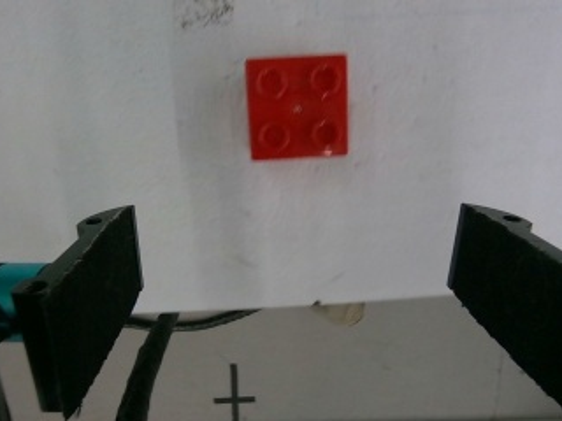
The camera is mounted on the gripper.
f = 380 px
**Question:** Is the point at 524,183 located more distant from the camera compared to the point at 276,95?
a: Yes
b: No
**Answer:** a

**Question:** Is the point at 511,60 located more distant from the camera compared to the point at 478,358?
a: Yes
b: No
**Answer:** b

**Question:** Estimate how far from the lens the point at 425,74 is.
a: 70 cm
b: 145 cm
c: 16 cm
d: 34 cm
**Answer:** c

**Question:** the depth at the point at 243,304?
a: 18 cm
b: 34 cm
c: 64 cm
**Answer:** a

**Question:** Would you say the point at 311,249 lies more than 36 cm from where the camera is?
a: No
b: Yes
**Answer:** a

